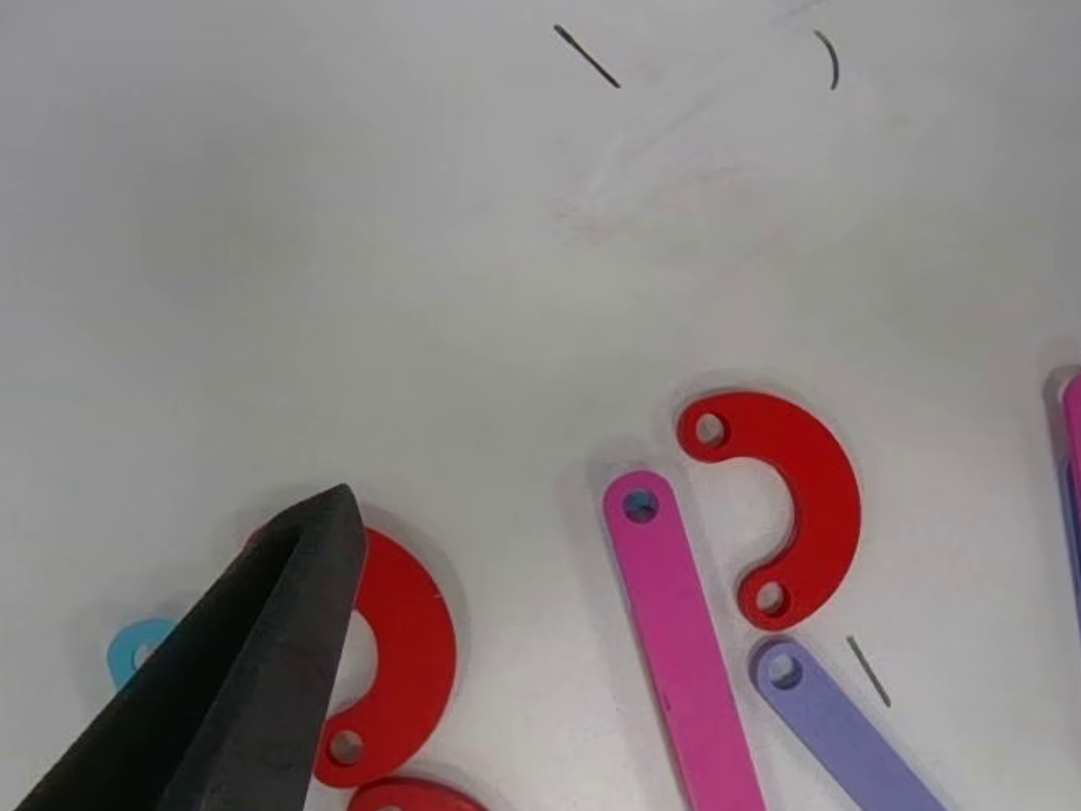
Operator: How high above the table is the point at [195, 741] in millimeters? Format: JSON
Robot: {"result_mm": 202}
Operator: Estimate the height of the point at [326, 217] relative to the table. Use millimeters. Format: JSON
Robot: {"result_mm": 0}
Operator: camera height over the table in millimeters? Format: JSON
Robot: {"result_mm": 293}
